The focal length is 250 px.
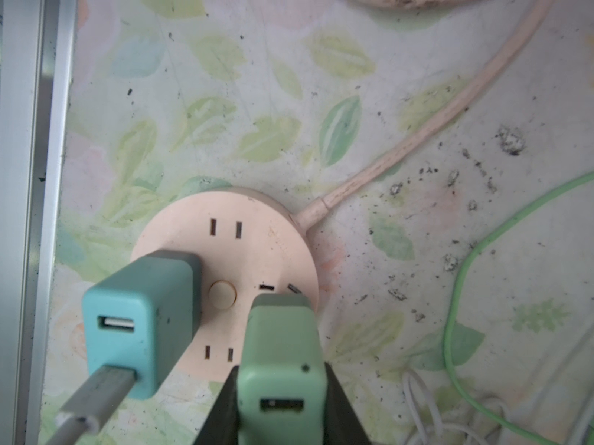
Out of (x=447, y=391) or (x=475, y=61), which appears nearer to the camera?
(x=475, y=61)

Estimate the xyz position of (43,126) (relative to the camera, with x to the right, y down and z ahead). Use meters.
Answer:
(-0.148, -0.053, 0.139)

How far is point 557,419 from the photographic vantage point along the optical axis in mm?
180

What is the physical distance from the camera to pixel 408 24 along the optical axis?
0.14 metres

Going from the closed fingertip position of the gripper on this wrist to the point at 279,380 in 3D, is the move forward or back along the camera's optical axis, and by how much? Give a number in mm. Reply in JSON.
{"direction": "back", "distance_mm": 25}

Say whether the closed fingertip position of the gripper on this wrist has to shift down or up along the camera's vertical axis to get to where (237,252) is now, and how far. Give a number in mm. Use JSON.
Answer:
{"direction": "up", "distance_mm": 41}

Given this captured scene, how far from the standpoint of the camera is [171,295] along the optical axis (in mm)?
93

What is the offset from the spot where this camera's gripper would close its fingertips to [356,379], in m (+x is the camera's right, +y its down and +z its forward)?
(0.048, 0.046, 0.078)

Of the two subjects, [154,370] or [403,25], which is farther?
[403,25]

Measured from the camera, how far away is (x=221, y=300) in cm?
12.6

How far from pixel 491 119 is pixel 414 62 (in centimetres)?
5.2

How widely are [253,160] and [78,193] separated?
0.356 ft

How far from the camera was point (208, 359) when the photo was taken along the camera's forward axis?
133 millimetres

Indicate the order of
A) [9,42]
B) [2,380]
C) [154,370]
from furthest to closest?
1. [2,380]
2. [9,42]
3. [154,370]

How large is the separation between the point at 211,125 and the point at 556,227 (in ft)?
0.69

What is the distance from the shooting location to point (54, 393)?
6.47 inches

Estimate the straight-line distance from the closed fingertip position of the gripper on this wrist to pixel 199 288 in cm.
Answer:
5.7

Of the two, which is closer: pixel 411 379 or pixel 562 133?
pixel 562 133

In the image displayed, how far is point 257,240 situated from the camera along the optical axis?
0.12 metres

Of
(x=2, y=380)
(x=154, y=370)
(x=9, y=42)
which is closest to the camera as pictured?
(x=154, y=370)

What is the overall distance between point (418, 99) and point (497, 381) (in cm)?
18.0

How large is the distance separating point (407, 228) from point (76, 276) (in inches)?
8.34

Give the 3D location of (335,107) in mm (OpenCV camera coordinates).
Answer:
(20, -59, 142)

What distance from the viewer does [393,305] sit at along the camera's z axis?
16.2 centimetres

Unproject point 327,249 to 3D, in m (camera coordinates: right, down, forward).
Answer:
(0.018, 0.016, 0.155)

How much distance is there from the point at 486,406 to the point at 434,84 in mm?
201

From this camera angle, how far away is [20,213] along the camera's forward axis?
14.5cm
